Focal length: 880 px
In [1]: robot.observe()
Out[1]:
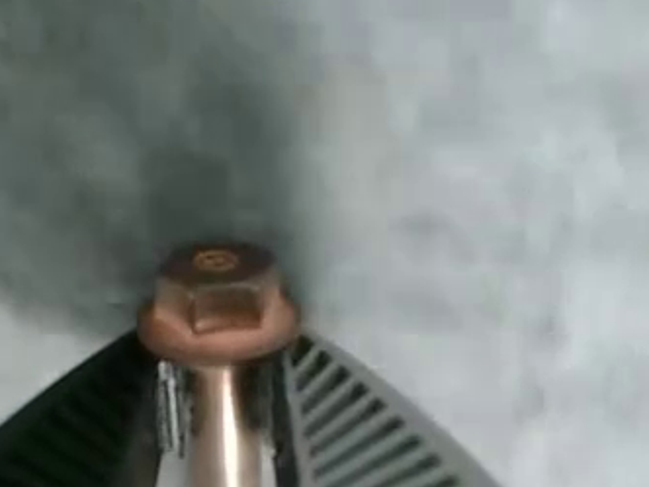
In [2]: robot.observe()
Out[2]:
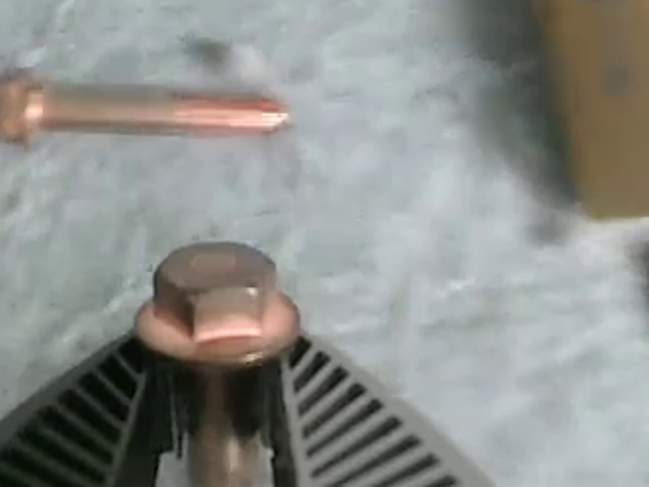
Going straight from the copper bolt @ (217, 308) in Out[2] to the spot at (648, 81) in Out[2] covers 5.9 in.
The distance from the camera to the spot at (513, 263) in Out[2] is 9.9 in.
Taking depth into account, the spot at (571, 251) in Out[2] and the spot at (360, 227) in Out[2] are 2.4 in apart.
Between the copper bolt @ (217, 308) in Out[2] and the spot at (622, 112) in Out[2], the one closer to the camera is the copper bolt @ (217, 308) in Out[2].
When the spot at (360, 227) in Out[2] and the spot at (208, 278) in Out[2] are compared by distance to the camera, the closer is the spot at (208, 278) in Out[2].
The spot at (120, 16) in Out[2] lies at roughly 9.0 in from the camera.
